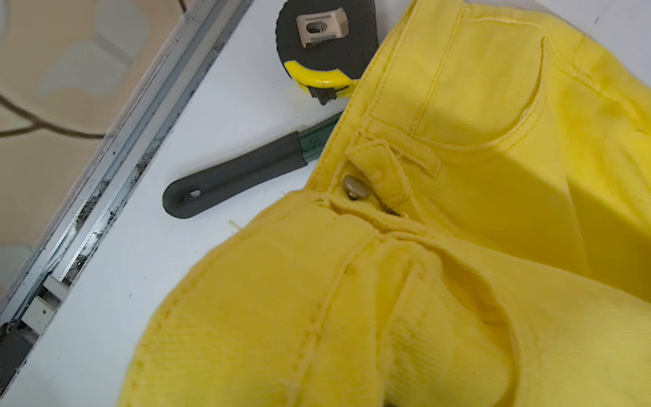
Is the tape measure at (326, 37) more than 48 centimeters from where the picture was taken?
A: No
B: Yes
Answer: A
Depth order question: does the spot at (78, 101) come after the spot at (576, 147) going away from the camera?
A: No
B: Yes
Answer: B
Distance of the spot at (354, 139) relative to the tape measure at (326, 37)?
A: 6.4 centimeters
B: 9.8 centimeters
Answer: A
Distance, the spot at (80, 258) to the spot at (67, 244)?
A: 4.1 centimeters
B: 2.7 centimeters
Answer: B
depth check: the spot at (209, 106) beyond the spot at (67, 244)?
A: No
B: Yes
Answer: A
